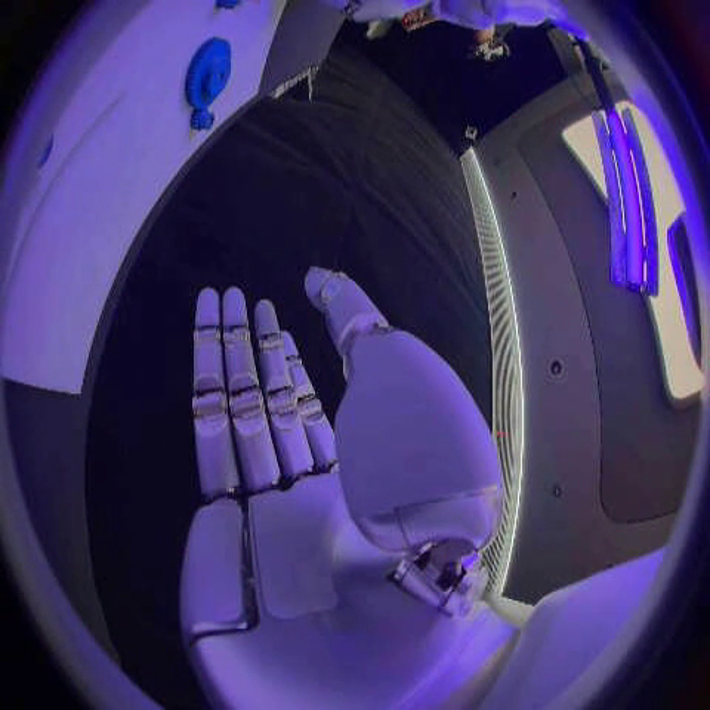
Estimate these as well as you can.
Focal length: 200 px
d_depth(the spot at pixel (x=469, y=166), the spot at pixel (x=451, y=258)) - 0.74m.
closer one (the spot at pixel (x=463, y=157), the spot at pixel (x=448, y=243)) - The spot at pixel (x=448, y=243).
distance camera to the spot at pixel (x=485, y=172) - 1.81m.
